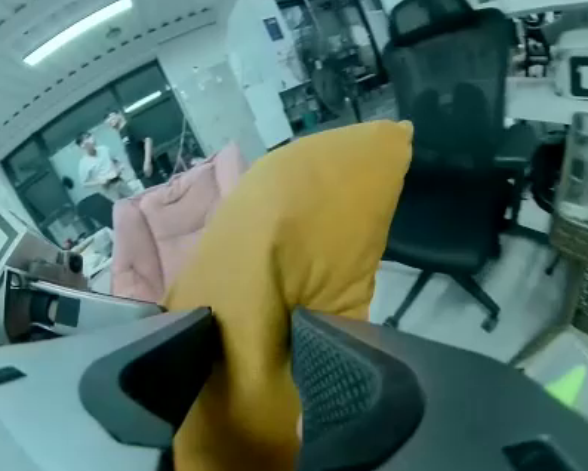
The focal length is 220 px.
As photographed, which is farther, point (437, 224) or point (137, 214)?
point (137, 214)

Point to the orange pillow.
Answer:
(288, 261)

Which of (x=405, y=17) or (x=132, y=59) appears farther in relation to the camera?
(x=132, y=59)

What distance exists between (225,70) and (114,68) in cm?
177.6

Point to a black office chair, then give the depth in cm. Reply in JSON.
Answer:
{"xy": [452, 163], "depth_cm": 76.9}

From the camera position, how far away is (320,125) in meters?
3.41

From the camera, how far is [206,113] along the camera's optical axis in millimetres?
2751

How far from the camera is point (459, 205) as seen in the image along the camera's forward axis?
65.7 centimetres

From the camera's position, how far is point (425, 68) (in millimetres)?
669

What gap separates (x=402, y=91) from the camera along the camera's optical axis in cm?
78.9

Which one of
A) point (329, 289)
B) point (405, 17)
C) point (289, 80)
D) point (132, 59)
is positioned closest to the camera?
point (329, 289)

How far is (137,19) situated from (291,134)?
2.89m

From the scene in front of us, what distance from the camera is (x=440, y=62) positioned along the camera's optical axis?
614 mm

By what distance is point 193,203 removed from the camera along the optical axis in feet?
2.54

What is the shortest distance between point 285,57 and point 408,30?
11.770ft

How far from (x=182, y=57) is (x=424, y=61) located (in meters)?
3.58

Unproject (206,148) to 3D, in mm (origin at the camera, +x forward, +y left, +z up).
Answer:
(2960, 1275, 1272)

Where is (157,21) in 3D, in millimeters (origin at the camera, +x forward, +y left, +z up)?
(1951, 1870, 3063)

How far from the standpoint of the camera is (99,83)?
7.072 ft
